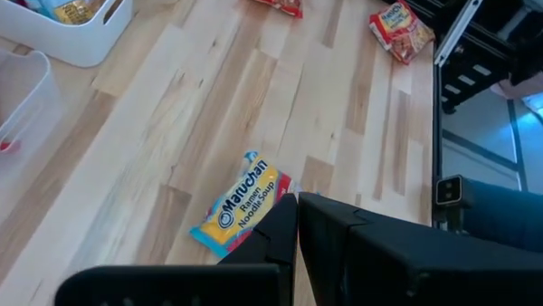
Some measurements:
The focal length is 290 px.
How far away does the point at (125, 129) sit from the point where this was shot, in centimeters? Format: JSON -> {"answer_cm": 36.1}
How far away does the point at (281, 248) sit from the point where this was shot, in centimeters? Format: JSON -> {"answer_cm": 6.4}
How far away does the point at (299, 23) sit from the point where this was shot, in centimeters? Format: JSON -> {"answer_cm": 54.1}
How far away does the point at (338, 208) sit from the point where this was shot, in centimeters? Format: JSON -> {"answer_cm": 8.3}
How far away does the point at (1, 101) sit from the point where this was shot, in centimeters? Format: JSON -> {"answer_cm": 32.3}
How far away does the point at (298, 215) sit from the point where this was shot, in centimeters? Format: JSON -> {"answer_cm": 9.1}
